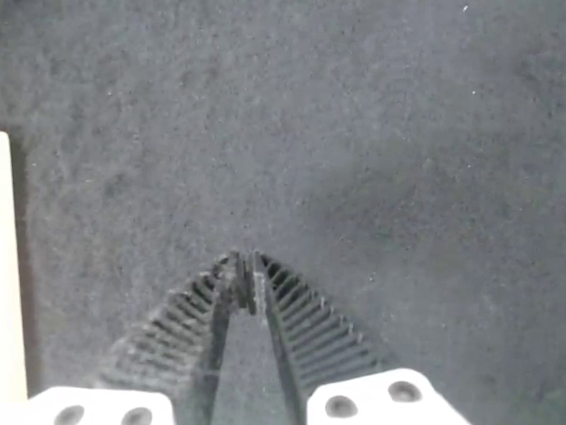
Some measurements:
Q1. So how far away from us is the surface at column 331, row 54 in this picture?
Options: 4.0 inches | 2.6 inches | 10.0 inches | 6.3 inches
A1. 6.3 inches

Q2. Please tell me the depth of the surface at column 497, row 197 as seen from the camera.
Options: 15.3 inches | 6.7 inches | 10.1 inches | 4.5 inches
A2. 6.7 inches

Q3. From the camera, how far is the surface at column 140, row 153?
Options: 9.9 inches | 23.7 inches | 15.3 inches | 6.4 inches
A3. 6.4 inches

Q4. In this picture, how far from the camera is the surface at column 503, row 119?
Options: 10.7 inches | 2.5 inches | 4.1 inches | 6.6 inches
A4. 6.6 inches

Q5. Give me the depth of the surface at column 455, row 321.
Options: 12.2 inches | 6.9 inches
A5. 6.9 inches

